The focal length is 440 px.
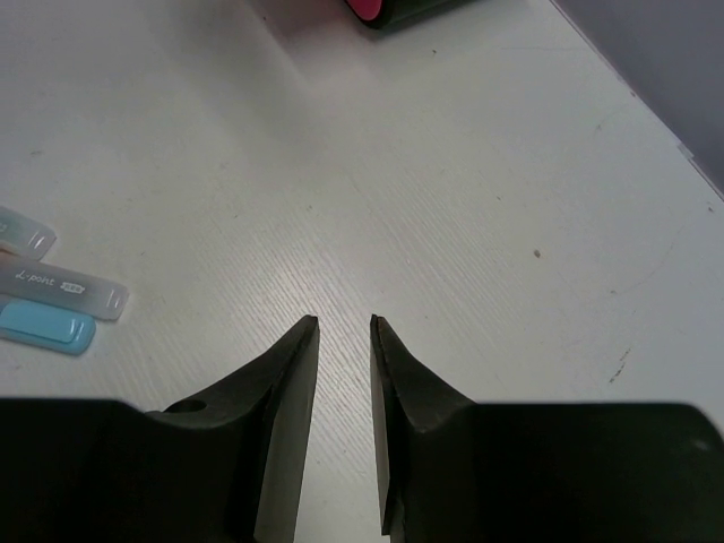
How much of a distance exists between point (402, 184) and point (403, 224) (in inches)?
1.37

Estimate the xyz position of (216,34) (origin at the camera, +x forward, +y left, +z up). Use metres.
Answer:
(0.359, 0.119, 0.199)

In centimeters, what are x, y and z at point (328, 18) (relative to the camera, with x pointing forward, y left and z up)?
(39.1, 3.0, 23.1)

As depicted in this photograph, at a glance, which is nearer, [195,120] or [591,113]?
[195,120]

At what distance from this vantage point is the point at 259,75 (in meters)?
0.356

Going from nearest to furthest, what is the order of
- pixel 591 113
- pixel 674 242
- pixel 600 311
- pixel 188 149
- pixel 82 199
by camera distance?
pixel 82 199, pixel 188 149, pixel 600 311, pixel 674 242, pixel 591 113

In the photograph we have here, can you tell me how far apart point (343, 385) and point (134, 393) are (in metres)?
0.129

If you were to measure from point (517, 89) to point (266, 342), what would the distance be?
0.327 meters

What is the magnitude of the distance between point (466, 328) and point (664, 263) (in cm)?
20.8

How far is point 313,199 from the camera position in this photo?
1.090 ft

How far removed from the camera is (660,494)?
0.030 metres

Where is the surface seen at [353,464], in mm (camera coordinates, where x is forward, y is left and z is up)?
(281, 6, -119)

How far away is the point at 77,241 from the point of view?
285 millimetres

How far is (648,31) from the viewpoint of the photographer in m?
0.432

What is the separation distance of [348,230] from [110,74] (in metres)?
0.213

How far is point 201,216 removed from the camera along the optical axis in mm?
309

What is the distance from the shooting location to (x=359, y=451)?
0.284 metres

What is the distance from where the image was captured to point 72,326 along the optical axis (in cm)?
25.7

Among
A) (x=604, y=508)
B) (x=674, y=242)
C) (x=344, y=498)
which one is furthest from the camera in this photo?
(x=674, y=242)

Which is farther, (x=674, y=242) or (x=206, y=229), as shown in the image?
(x=674, y=242)

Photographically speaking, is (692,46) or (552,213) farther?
(692,46)

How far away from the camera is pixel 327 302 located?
1.017ft

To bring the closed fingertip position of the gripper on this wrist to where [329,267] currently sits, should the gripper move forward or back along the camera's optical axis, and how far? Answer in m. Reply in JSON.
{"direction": "forward", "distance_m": 0.169}

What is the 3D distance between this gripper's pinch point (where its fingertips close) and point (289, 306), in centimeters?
16.0

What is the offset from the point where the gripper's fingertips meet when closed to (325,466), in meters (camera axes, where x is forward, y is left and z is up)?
(0.128, 0.017, -0.102)

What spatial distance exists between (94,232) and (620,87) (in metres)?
0.497

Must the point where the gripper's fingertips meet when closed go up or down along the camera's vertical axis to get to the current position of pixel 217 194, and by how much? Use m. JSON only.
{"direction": "up", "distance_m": 0.077}
